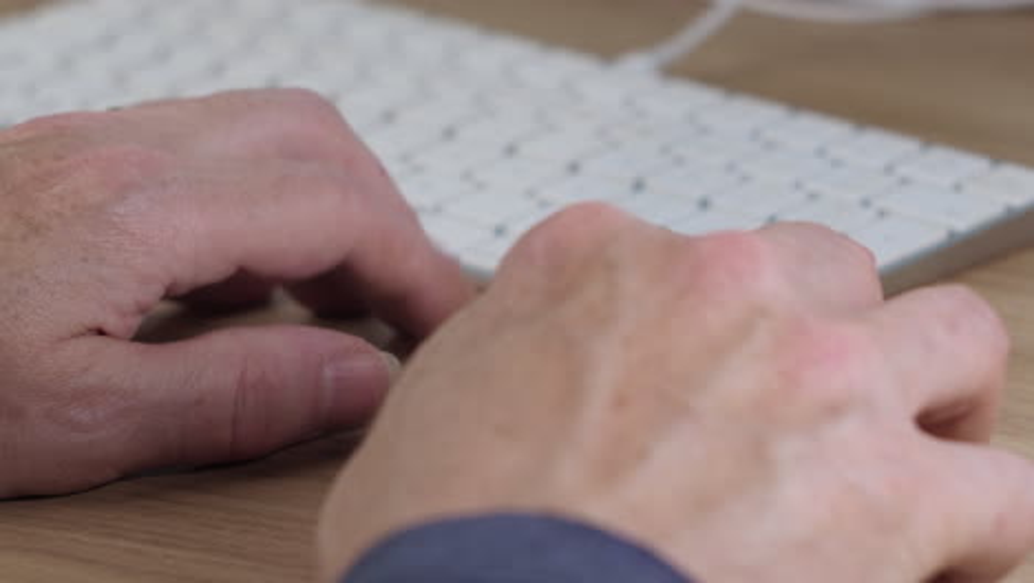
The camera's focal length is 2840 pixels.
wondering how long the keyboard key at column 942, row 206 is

0.020 m

